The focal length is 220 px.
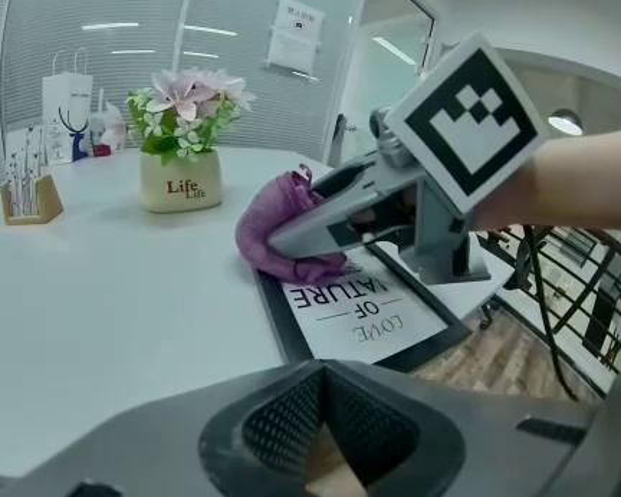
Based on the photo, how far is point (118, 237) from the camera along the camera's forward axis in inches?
7.94

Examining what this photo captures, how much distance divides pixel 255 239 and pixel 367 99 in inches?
93.49

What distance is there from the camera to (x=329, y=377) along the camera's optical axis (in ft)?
0.32

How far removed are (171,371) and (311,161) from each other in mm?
869

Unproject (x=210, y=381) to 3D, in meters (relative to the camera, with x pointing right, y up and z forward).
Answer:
(-0.057, -0.075, 0.105)

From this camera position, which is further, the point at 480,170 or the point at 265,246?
the point at 265,246

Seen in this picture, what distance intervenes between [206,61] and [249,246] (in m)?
1.43

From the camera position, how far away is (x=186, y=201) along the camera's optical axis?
0.27 meters

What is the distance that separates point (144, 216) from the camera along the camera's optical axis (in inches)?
9.96

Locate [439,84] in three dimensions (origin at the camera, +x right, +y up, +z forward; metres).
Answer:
(0.055, 0.072, 0.072)

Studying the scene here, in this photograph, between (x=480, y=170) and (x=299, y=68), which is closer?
(x=480, y=170)

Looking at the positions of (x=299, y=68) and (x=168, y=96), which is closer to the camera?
(x=168, y=96)

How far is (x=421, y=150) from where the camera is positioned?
88 mm

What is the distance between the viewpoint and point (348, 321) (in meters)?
0.16

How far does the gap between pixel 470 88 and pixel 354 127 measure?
96.06 inches

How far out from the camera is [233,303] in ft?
0.53

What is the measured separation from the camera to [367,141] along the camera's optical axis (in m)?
2.17
